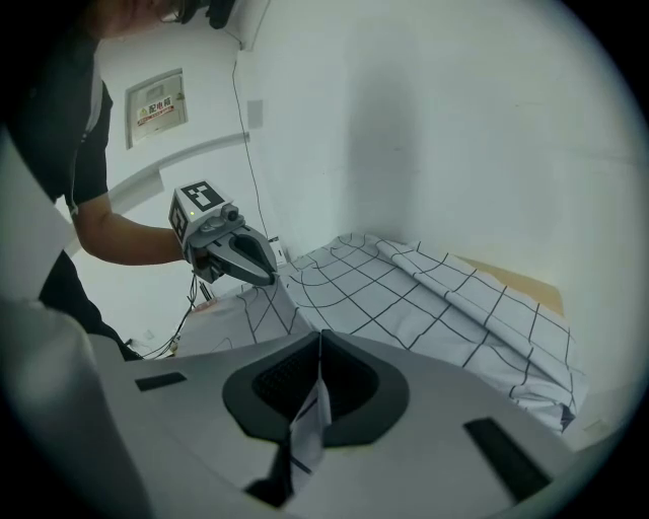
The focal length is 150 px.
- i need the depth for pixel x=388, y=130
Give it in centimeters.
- 30cm.
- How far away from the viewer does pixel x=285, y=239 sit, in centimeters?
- 123cm.
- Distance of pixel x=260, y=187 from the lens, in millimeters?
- 1067mm.
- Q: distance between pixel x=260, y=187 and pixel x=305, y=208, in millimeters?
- 559mm.
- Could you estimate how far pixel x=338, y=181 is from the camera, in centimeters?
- 52cm.
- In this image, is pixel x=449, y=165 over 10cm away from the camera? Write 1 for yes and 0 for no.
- 1
